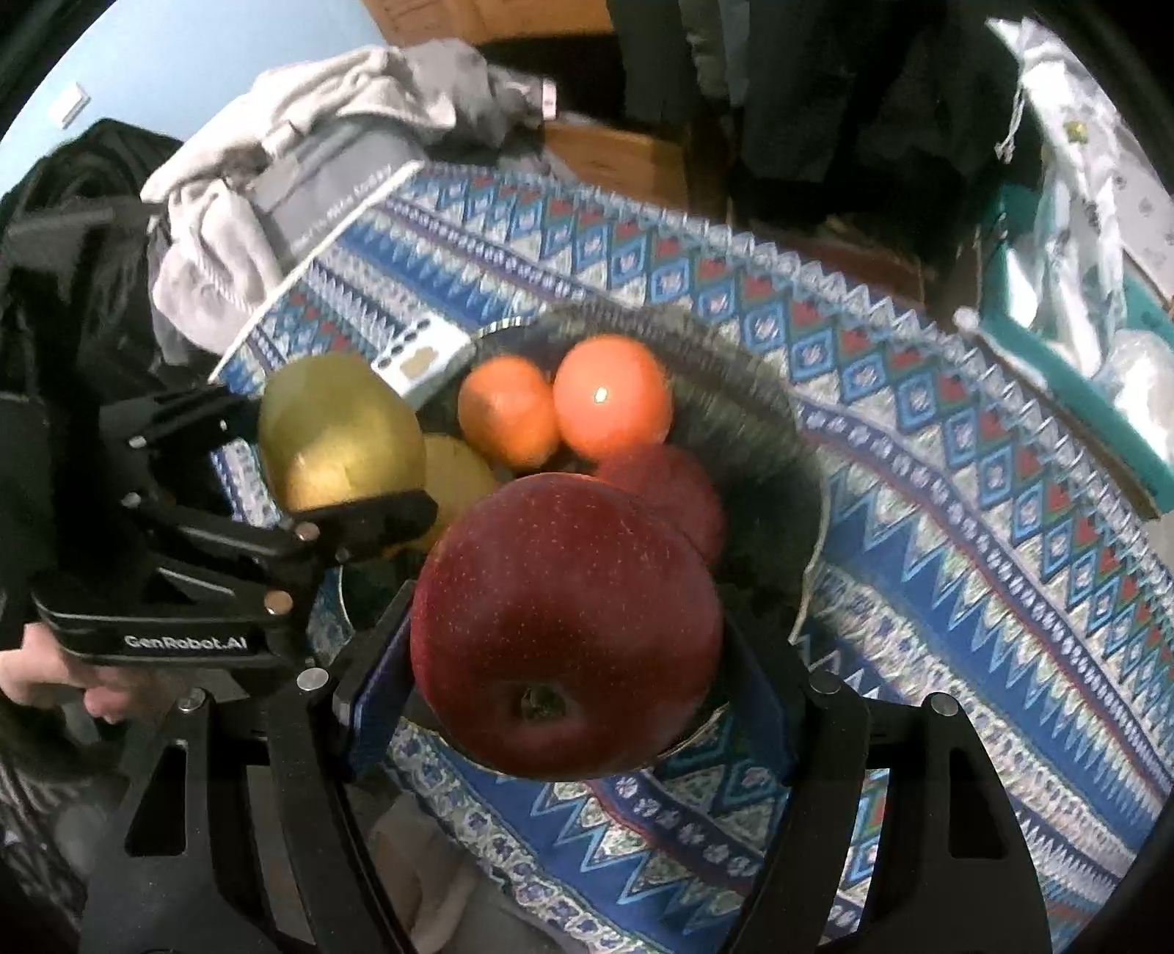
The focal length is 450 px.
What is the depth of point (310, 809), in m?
0.043
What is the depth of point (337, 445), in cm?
12.8
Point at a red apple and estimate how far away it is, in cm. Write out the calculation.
Pixel: (662, 475)
Edges: (626, 451), (725, 529)
Apparent size = sqrt((725 - 626)^2 + (529 - 451)^2) = 126 px
Real size: about 5.1 cm
Depth = focal length * real size / apparent size = 450 * 5.1 / 126 = 18.2 cm
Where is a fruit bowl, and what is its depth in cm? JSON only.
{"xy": [735, 422], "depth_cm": 20.6}
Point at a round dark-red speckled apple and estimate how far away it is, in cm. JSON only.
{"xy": [569, 614], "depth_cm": 7.9}
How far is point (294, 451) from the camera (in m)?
0.124
